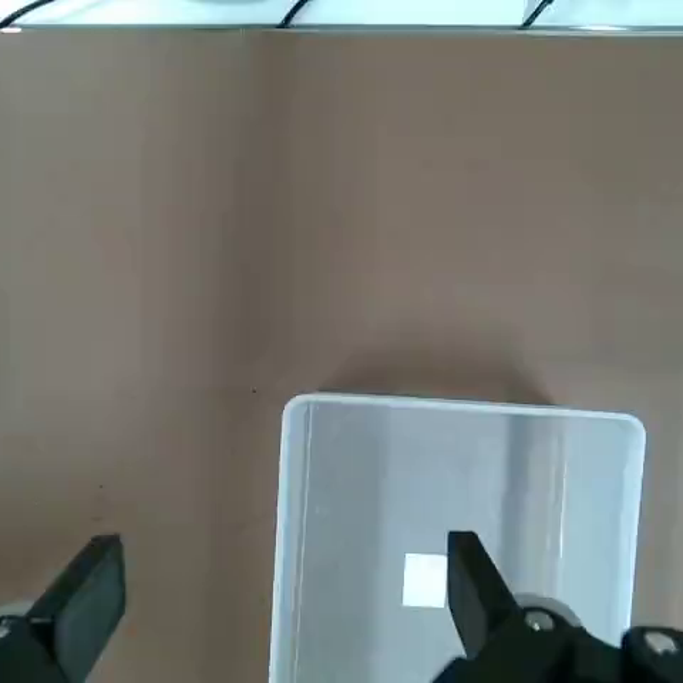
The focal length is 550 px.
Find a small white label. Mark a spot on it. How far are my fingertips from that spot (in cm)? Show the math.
Where the fingertips would meet: at (290, 537), depth ≈ 15.6 cm
Small white label: at (424, 569), depth ≈ 46.1 cm
Forward = object depth - fingertip depth = 46.1 - 15.6 = 30.5 cm
Right of the fingertips ≈ 9.6 cm
Down from the fingertips ≈ 13.5 cm
Straight-line distance = √(forward² + right² + down²) = √(30.5² + 9.6² + 13.5²) = 34.7 cm
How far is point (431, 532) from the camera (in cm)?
46.0
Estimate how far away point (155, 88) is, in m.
0.456
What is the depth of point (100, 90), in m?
0.457
